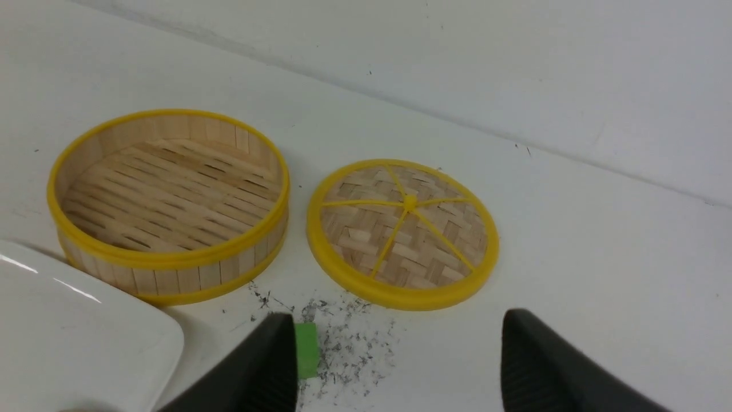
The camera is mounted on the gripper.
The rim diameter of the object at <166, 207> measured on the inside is 212 mm.
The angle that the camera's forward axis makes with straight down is 47°.
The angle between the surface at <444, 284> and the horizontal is 11°.
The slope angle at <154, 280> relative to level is 88°.
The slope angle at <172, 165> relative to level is 3°.
